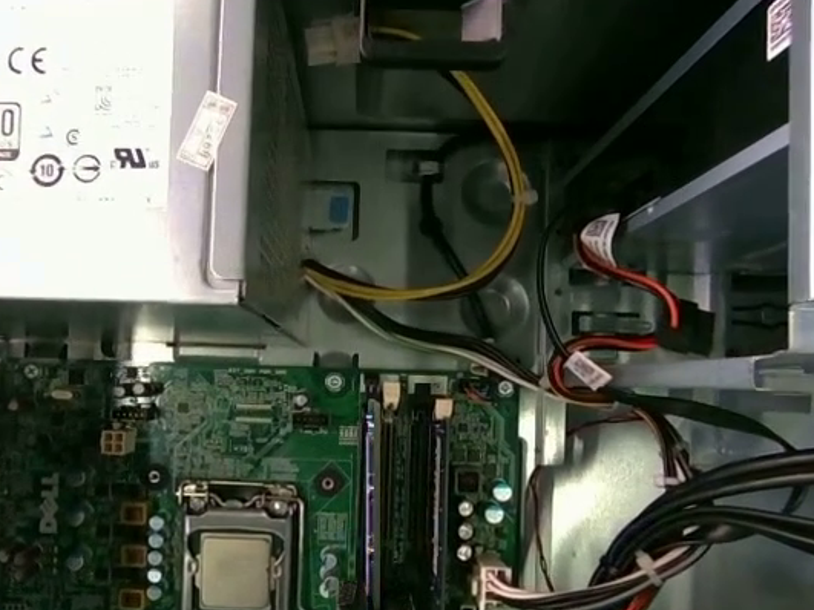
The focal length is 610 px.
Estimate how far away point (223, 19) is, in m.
0.121
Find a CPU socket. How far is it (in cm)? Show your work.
Location: (241, 532)
Edge pixels: (184, 561), (296, 561)
Apparent span = 296 − 184 = 112 px
Real span ≈ 4.7 cm
Distance from the camera = focal length × real span ÷ apparent span = 610 × 4.7 ÷ 112 = 25.6 cm
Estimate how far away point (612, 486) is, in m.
0.270
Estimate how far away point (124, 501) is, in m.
0.260
